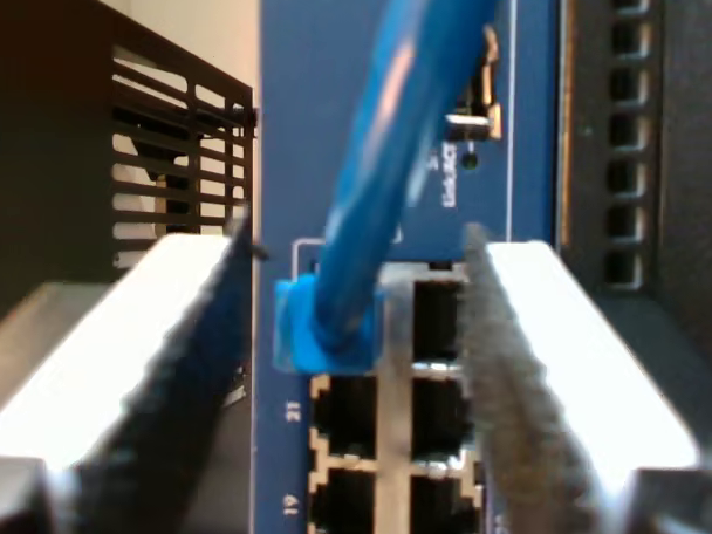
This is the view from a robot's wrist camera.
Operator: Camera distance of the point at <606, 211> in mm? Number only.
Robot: 90
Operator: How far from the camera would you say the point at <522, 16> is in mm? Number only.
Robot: 105
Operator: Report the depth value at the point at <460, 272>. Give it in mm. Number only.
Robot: 105
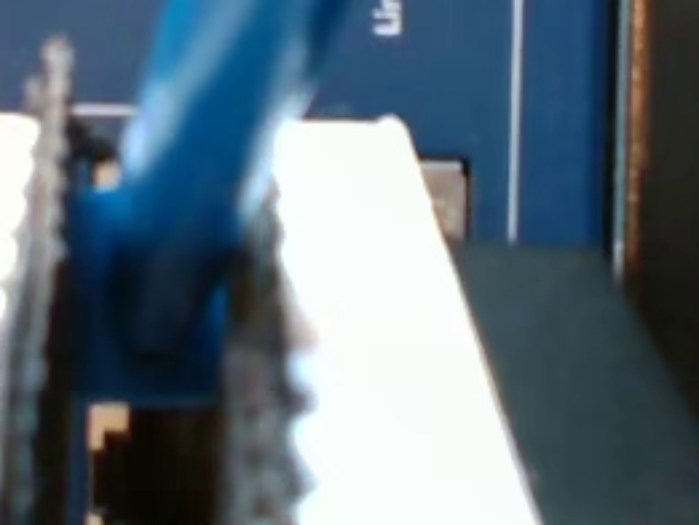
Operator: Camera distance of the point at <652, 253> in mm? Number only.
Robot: 101
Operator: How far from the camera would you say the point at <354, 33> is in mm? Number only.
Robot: 114
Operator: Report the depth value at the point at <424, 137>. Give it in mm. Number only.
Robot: 115
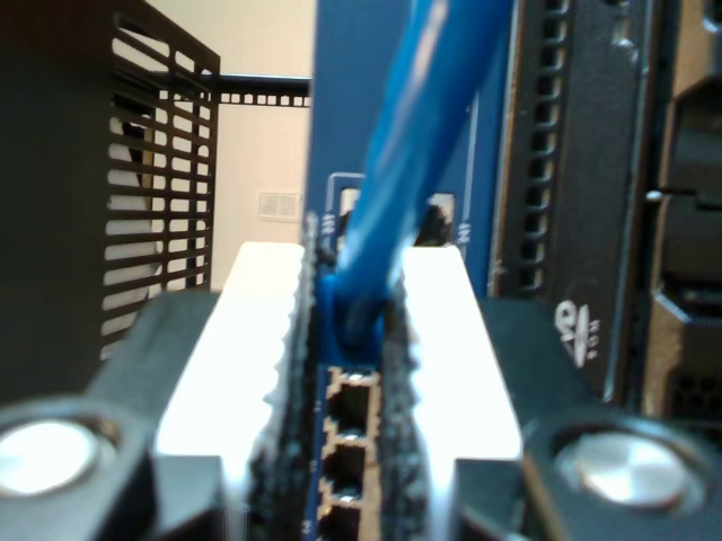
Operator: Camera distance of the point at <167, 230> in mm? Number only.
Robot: 487
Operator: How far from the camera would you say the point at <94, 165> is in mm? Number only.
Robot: 375
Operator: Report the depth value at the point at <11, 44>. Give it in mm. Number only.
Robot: 296
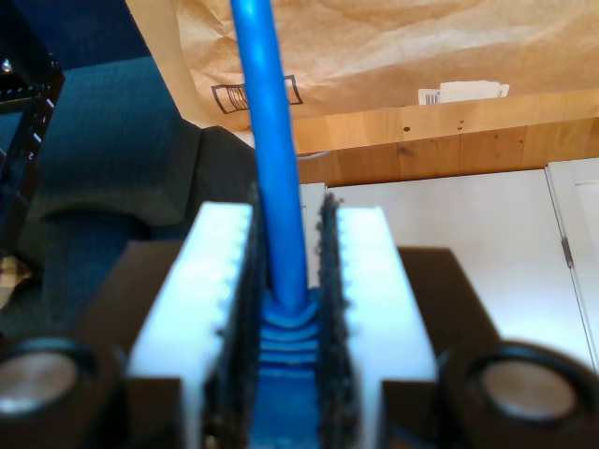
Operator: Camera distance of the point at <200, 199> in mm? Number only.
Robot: 1118
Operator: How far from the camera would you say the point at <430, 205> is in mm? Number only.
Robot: 2200
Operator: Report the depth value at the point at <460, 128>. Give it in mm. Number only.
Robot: 654
